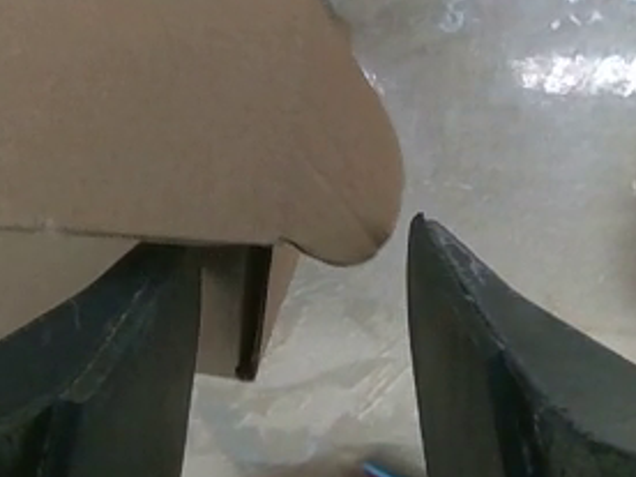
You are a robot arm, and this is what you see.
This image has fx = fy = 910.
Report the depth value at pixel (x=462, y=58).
About 9.1 inches.

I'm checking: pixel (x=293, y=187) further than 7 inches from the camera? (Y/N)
N.

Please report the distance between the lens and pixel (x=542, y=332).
About 3.8 inches.

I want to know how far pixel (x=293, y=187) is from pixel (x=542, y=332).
About 1.8 inches.

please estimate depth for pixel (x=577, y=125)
About 9.3 inches.

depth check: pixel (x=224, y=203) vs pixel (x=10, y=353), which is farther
Pixel (x=224, y=203).

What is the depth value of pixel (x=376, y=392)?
About 11.0 inches.

